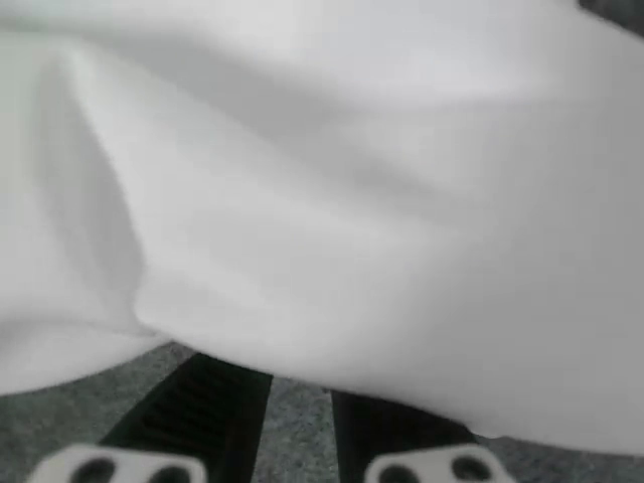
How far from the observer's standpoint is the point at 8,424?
142 millimetres

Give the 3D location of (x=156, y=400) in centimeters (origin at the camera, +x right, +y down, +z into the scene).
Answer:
(-4.0, 3.6, 10.3)

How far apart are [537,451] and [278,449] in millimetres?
83

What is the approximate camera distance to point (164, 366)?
0.139m

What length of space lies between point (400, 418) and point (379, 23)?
0.087m

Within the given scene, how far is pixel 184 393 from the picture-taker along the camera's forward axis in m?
0.106

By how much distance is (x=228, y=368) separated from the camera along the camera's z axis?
0.118 metres

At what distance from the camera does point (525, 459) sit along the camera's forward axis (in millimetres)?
147

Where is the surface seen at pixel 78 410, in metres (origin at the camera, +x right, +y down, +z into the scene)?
(-0.078, 0.052, 0.140)

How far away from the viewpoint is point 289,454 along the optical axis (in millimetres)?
147

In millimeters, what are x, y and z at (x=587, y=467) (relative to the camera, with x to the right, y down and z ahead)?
(83, 74, 148)

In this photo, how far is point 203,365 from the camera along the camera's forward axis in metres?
0.117

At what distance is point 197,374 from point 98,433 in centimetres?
5.8

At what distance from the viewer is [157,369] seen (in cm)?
13.9

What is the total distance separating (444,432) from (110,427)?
0.105 meters

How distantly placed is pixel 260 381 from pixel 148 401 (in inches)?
1.08

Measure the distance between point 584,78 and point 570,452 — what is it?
114 millimetres

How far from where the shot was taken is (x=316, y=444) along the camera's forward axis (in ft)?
0.474
